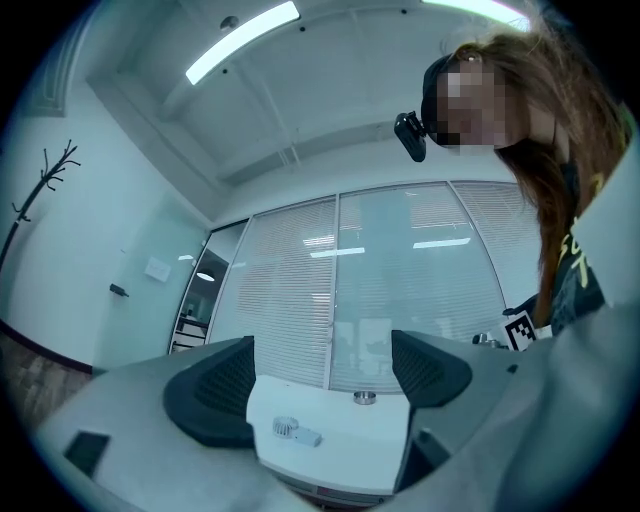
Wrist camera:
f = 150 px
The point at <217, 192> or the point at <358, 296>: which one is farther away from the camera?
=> The point at <217, 192>.
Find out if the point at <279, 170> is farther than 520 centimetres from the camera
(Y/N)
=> N.
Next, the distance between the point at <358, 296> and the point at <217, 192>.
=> 280 centimetres.
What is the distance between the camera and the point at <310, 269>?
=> 110 centimetres.
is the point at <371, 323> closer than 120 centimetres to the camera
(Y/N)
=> Y.
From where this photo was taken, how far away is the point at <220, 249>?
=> 217 centimetres.
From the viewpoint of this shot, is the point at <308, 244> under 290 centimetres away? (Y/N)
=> Y.
